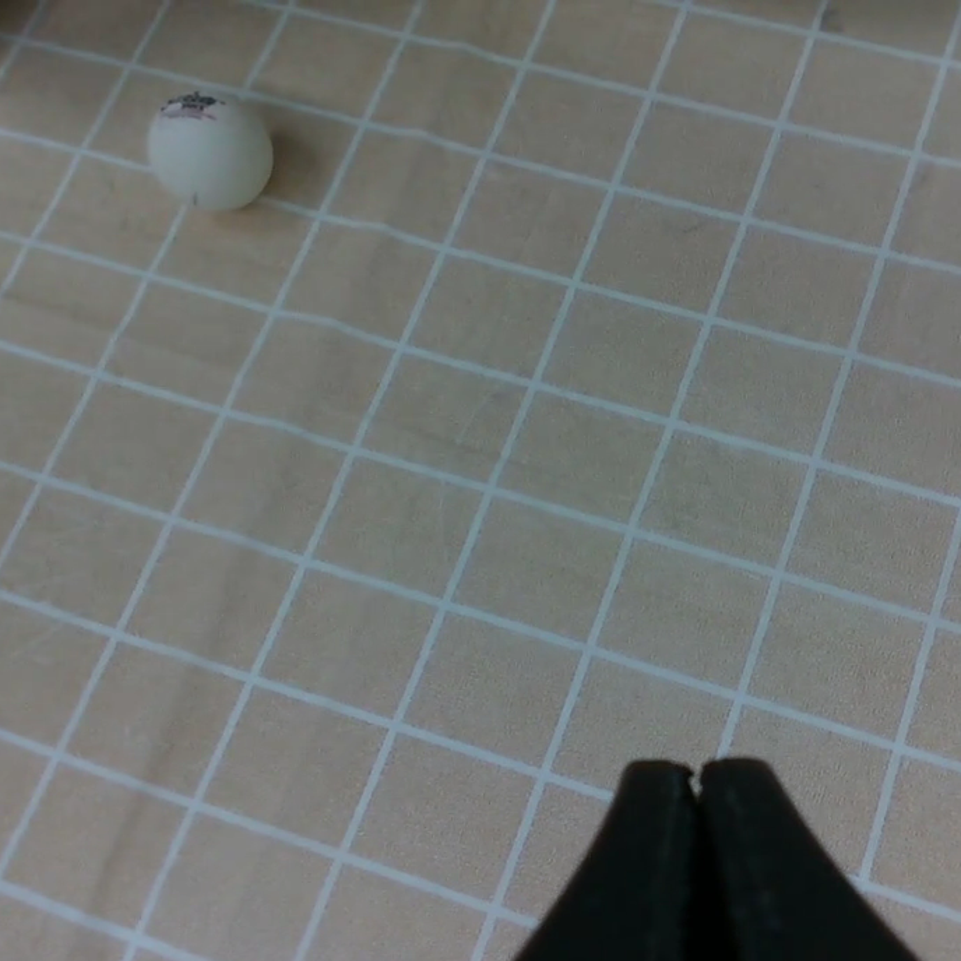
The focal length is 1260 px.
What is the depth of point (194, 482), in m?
0.414
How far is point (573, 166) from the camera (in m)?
0.442
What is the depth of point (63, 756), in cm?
38.7
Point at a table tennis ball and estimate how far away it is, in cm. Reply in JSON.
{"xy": [207, 134], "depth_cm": 41.8}
